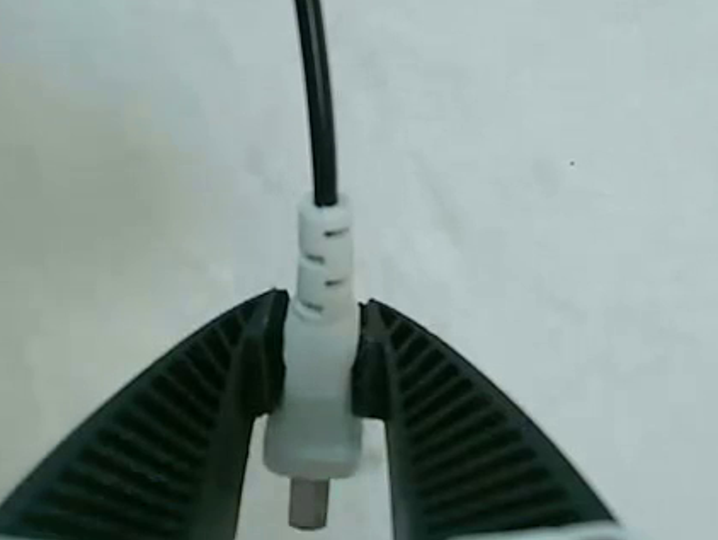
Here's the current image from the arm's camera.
[request] Pick the farther one: the white two-prong plug at (310, 414) or the surface at (55, 305).
[reply] the surface at (55, 305)
[request] Pick the farther one: the metal prong at (305, 505) or the surface at (710, 137).
[reply] the surface at (710, 137)
[request] Pick the farther one: the surface at (436, 41) or the surface at (334, 293).
[reply] the surface at (436, 41)
[request] Pick the farther one: the surface at (689, 532) or the surface at (2, 63).
[reply] the surface at (689, 532)
[request] i need the depth for the surface at (514, 377)
I need it in metres.
[reply] ~0.208m
